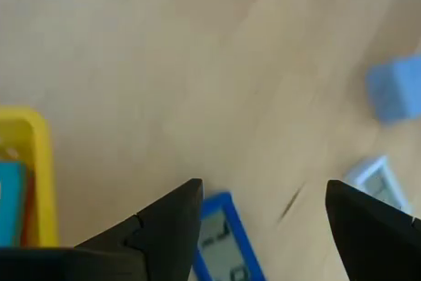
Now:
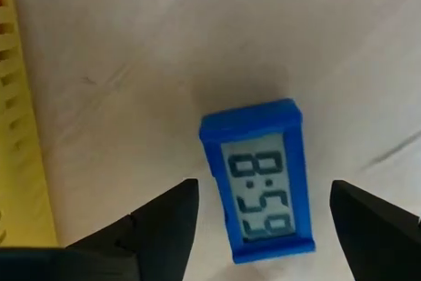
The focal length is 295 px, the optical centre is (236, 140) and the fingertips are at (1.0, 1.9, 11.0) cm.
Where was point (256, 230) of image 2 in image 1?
out of view
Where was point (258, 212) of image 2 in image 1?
[224, 269]
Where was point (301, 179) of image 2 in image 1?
[243, 236]
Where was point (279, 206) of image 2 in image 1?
[236, 261]
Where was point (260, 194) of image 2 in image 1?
[221, 255]
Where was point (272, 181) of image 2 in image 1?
[225, 243]
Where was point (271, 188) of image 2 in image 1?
[226, 249]
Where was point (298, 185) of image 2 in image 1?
[243, 241]
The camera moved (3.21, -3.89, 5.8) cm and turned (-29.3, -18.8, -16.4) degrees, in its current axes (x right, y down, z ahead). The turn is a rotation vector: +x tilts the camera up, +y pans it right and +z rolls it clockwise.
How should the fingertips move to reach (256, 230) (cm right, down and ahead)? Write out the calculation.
In image 1: out of view, so can't triangulate
Depth by eye ≈ 11.5 cm
Right of the camera = (x - centre x) × depth / focal length = (256 - 236) × 11.5 / 295 = 0.8 cm
Down from the camera = (y - centre y) × depth / focal length = (230 - 140) × 11.5 / 295 = 3.5 cm
From the fingertips = (right, down, depth) - fingertips = (0.8, 3.5, 11.5) - (1.0, 1.9, 11.0) = (-0.2, 1.6, 0.5) cm
Between the fingers? maybe
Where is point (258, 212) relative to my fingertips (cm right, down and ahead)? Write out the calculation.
In image 1: (224, 269)
Lens distortion: small
Corrected for the turn = (224, 269) rotated by (29.3, 18.8, 16.4) degrees = (308, 118)
Shift in y = 118 - 212 = -94 px
Pixels from centre = 118 - 140 = -22 px
Depth = (focal length × move down - pixels from centre × move ahead) / shift = (295 × (-3.89) - (-22) × 5.8) / (-94) = (-1147.55 - (-127.6)) / (-94) = -1019.95 / (-94) = 10.9 cm
Right of the camera = (x - centre x) × depth / focal length = (258 - 236) × 10.9 / 295 = 0.8 cm
Down from the camera = (y - centre y) × depth / focal length = (212 - 140) × 10.9 / 295 = 2.7 cm
From the fingertips = (right, down, depth) - fingertips = (0.8, 2.7, 10.9) - (1.0, 1.9, 11.0) = (-0.2, 0.8, -0.1) cm
Between the fingers? yes
